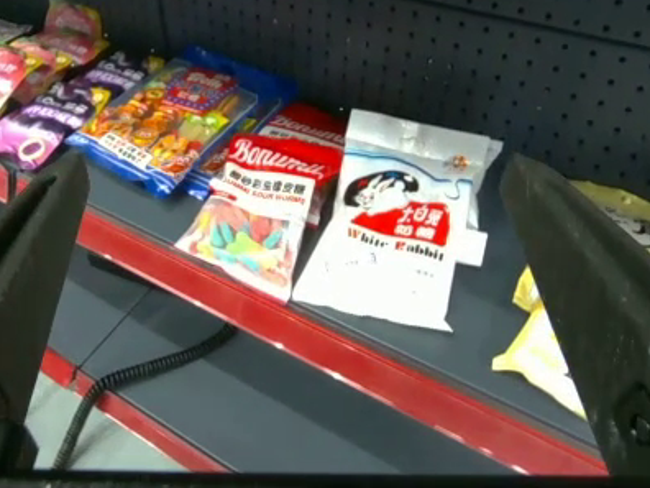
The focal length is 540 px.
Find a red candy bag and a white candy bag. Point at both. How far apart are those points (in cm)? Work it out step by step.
Red candy bag: pixel (243, 235), depth ≈ 50.8 cm
White candy bag: pixel (401, 234), depth ≈ 47.8 cm
Gap in the image plane ≈ 14.0 cm
Depth gap = 50.8 - 47.8 = 3.0 cm
Straight-line distance = √(gap in the image plane² + depth gap²) = √(14.0² + 3.0²) = 14.3 cm
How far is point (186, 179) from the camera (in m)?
0.579
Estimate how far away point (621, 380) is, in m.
0.085
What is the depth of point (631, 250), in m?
0.093
